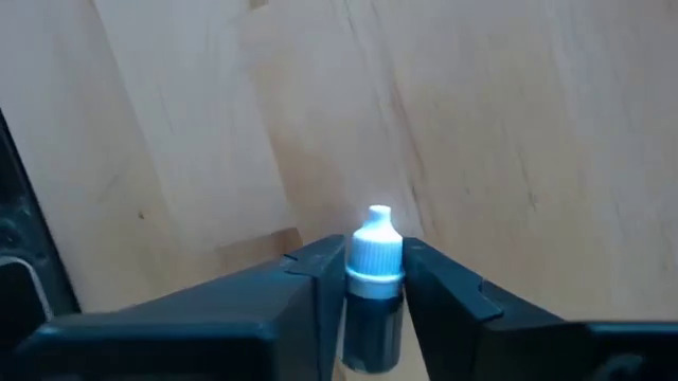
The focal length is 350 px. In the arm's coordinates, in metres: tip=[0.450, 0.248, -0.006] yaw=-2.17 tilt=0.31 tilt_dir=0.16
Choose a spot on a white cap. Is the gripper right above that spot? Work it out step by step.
White cap: at (375, 246)
Where the gripper would land: (379, 249)
Offset right in the image ≈ 0.002 m
Offset up in the image ≈ 0.006 m
Image right, in the arm's axes = (cos(yaw), sin(yaw)) = (cos(-2.17), sin(-2.17)) = (-0.564, -0.826)
Image up, in the arm's axes = (-sin(yaw), cos(yaw)) = (0.826, -0.564)
Move = offset right · image right + offset up · image up = 0.002 · (-0.564, -0.826) + 0.006 · (0.826, -0.564) = (0.004, -0.005) m
Target = tip + move = (0.450, 0.248) + (0.004, -0.005) = (0.454, 0.243) m
Distance to move = √(0.004² + (-0.005)²) = 0.006 m
Lined up (within 0.02 m)? 0.006 < 0.02, so yes
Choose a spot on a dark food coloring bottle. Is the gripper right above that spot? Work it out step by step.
Dark food coloring bottle: at (375, 277)
Where the gripper would land: (379, 249)
Offset right in the image ≈ 0.002 m
Offset up in the image ≈ -0.002 m
Image right, in the arm's axes = (cos(yaw), sin(yaw)) = (cos(-2.17), sin(-2.17)) = (-0.564, -0.826)
Image up, in the arm's axes = (-sin(yaw), cos(yaw)) = (0.826, -0.564)
Move = offset right · image right + offset up · image up = 0.002 · (-0.564, -0.826) + (-0.002) · (0.826, -0.564) = (-0.003, -0.001) m
Target = tip + move = (0.450, 0.248) + (-0.003, -0.001) = (0.447, 0.247) m
Distance to move = √((-0.003)² + (-0.001)²) = 0.003 m
Lined up (within 0.02 m)? 0.003 < 0.02, so yes
